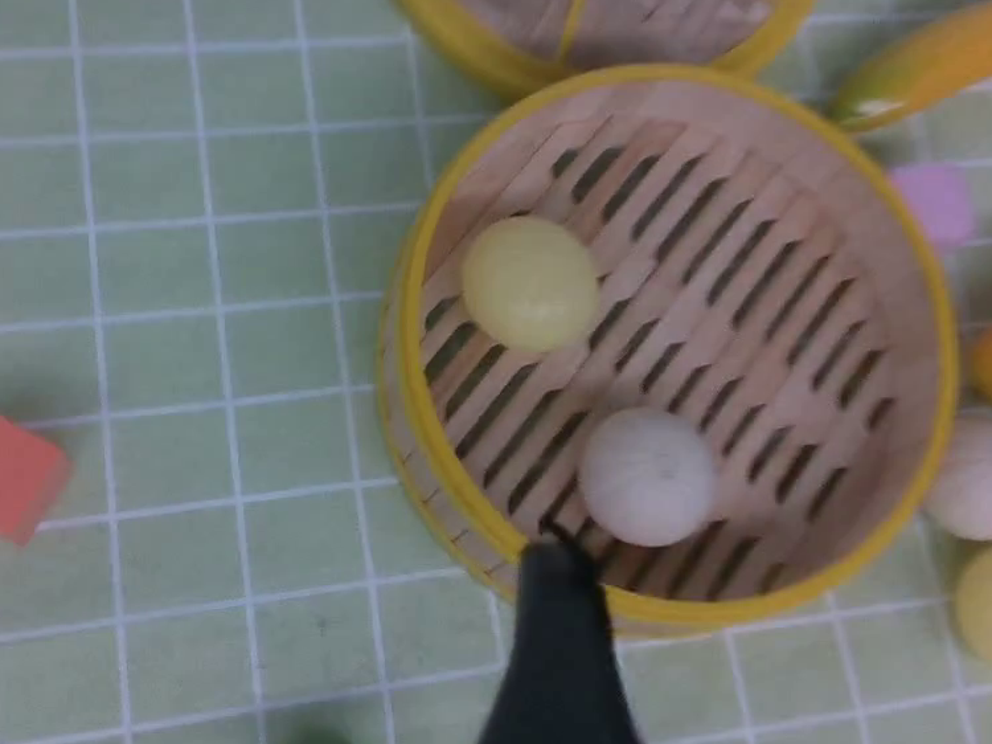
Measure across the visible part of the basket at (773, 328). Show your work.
Real size: about 21.8 cm
Edges: (397, 270), (945, 432)
Size in pixels = sqrt((945 - 397)^2 + (432 - 270)^2) = 571 px
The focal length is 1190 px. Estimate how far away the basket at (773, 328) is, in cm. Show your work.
Depth = focal length * real size / size in pixels = 1190 * 21.8 / 571 = 45.4 cm
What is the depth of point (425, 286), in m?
0.469
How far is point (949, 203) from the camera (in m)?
0.525
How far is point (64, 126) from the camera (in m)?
0.494
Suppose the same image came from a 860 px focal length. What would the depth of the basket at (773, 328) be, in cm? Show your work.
Depth = focal length * real size / size in pixels = 860 * 21.8 / 571 = 32.8 cm
